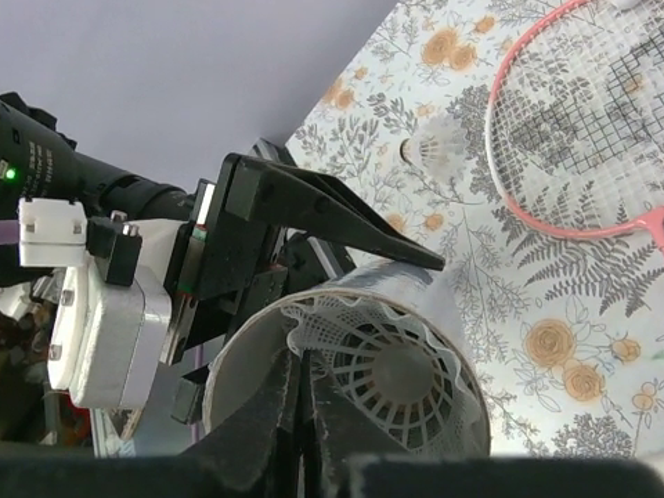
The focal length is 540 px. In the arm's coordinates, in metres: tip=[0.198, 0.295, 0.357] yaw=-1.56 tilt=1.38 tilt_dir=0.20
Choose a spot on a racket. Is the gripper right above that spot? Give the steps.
Racket: pixel (614, 112)
Going straight down, the gripper lands at: (651, 464)
Error right in the picture ≈ 0.044 m, ignoring height (the point only appears left of the landing spot because of the viewpoint)
Error up in the picture ≈ 0.277 m
Picture right, in the arm's axes = (cos(yaw), sin(yaw)) = (cos(-1.56), sin(-1.56)) = (0.011, -1.000)
Picture up, in the arm's axes = (-sin(yaw), cos(yaw)) = (1.000, 0.011)
Move = error right × picture right + error up × picture up = 0.044 × (0.011, -1.000) + 0.277 × (1.000, 0.011) = (0.277, -0.041) m
New position = tip + move = (0.198, 0.295) + (0.277, -0.041) = (0.475, 0.254) m
Distance to move = √(0.277² + (-0.041)²) = 0.280 m
Lined up (within 0.02 m)? 0.280 ≥ 0.02, so no
